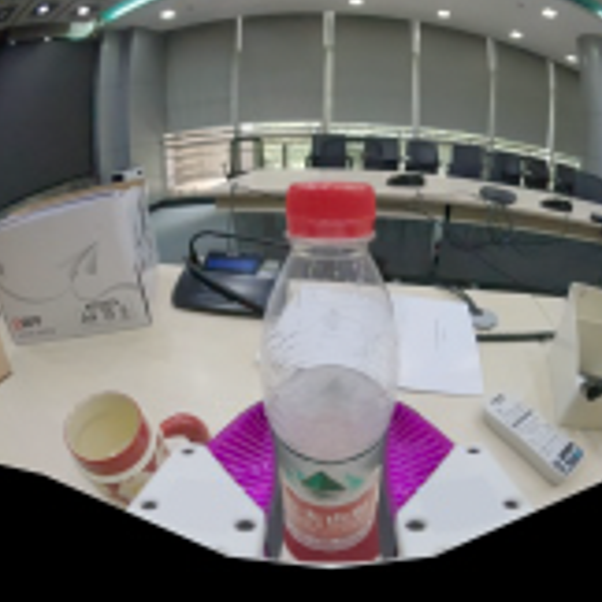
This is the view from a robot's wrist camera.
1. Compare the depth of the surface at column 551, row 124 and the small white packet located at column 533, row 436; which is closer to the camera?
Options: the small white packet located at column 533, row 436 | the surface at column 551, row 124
the small white packet located at column 533, row 436
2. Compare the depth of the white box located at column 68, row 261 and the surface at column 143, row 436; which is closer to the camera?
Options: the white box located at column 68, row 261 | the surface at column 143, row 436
the surface at column 143, row 436
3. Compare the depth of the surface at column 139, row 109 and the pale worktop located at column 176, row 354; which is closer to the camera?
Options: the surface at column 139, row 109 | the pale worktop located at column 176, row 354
the pale worktop located at column 176, row 354
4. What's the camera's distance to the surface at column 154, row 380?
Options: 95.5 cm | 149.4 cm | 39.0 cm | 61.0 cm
39.0 cm
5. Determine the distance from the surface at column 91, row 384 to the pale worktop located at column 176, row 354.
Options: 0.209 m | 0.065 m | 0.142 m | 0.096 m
0.142 m
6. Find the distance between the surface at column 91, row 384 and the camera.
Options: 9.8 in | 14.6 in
14.6 in
